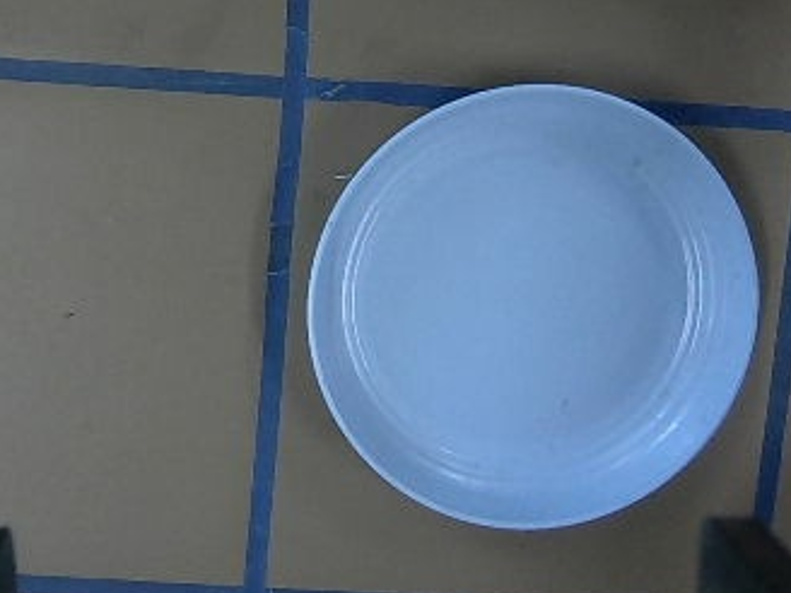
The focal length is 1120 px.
Input: The light blue plate at (534, 304) left of gripper? (yes/no)
Output: no
Input: Along the gripper's pointing axis, does a displacement of 18 inches bring the fingertips beyond the plane level with the light blue plate at (534, 304)? (yes/no)
Output: yes
